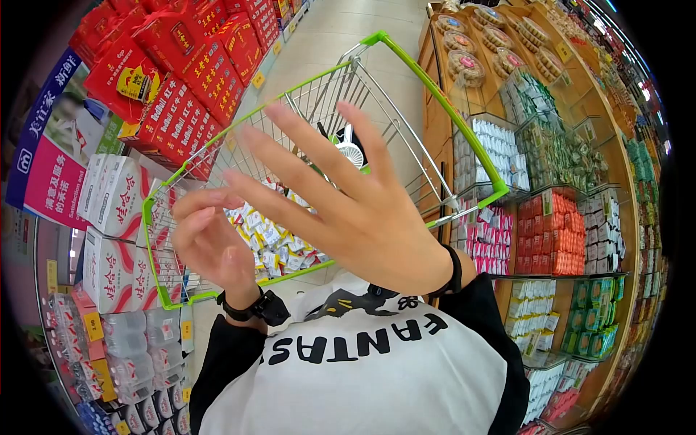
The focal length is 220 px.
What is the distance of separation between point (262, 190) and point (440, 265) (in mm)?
136

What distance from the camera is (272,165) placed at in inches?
4.65

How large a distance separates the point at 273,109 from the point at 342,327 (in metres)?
0.57

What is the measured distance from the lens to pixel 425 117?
1376mm

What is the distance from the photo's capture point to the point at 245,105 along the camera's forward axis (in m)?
1.48

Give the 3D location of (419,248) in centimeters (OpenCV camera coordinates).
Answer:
(5.5, 2.8, 14.1)

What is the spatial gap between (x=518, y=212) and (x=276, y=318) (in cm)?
86.4

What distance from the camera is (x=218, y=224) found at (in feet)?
0.62

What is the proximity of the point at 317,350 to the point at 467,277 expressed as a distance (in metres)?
0.21

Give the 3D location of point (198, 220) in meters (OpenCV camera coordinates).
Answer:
(-0.087, 0.009, 0.120)

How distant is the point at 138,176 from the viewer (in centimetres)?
74.4

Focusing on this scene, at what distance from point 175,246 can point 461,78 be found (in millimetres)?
1129

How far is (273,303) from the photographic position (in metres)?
0.26

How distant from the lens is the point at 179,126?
3.035 feet

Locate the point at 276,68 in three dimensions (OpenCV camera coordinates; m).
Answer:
(-0.621, -1.417, 1.892)

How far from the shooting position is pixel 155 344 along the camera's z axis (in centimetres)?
82.1

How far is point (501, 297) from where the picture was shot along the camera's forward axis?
1.990 ft
